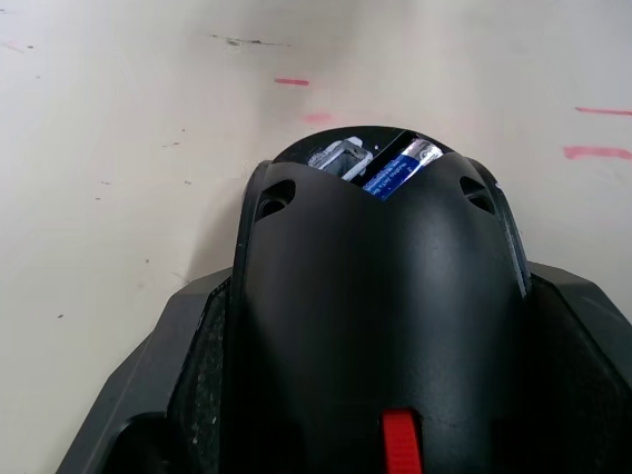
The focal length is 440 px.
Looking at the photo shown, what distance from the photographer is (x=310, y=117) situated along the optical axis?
14.3 cm

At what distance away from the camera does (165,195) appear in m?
0.126

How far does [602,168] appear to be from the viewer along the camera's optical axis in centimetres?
12.7

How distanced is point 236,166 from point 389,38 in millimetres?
83

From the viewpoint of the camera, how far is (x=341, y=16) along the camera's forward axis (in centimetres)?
17.5

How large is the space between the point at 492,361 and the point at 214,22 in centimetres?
16.3

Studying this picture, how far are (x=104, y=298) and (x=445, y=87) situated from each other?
4.89 inches

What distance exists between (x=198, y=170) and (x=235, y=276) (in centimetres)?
5.5

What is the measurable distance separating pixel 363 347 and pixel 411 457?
1.8cm

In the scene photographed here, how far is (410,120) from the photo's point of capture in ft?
0.461

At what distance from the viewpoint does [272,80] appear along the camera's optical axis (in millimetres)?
154

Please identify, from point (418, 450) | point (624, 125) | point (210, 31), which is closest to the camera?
point (418, 450)

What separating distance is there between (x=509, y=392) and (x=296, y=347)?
0.118 feet

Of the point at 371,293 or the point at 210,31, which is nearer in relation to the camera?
the point at 371,293

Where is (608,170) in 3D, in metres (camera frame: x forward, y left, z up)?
(0.127, -0.088, 0.020)

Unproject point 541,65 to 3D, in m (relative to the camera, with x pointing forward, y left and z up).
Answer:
(0.155, -0.082, 0.063)

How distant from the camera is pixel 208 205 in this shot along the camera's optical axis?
0.405 ft

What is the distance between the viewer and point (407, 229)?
0.275ft

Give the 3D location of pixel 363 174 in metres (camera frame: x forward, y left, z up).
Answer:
(0.099, -0.011, 0.014)

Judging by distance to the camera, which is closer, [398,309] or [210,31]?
[398,309]

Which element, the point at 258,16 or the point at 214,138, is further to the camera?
the point at 258,16

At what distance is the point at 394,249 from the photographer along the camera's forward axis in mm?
82

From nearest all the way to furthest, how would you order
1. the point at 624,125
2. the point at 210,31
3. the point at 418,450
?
the point at 418,450 < the point at 624,125 < the point at 210,31
